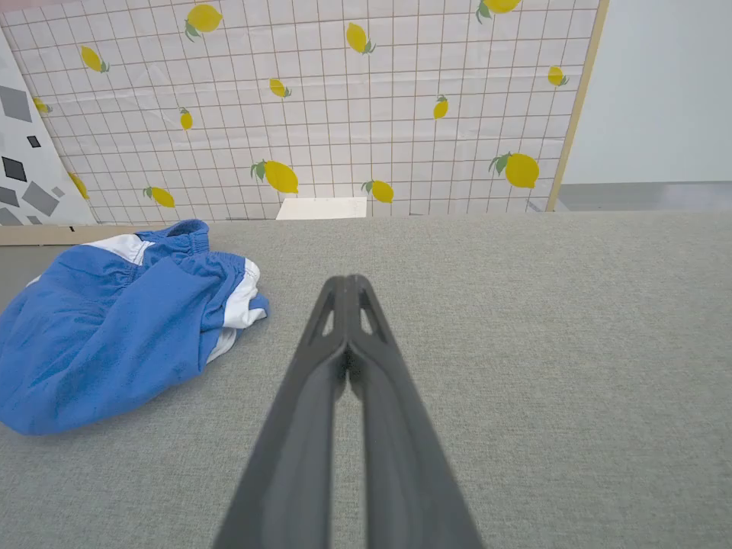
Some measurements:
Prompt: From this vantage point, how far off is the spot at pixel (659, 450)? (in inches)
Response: 8.7

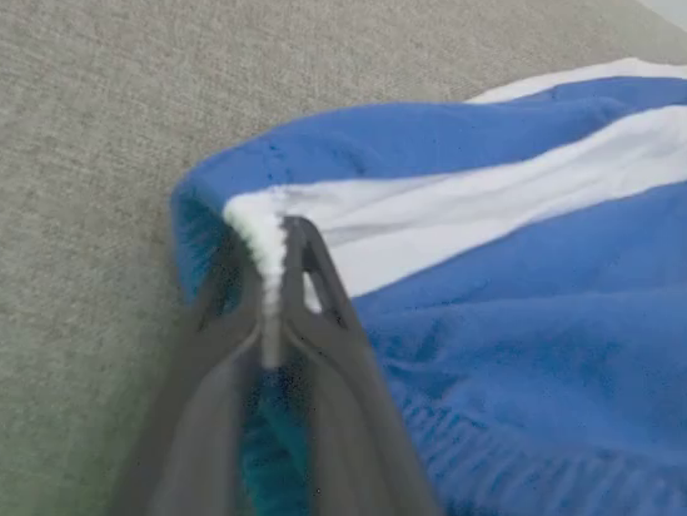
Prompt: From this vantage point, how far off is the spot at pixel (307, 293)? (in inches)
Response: 3.7

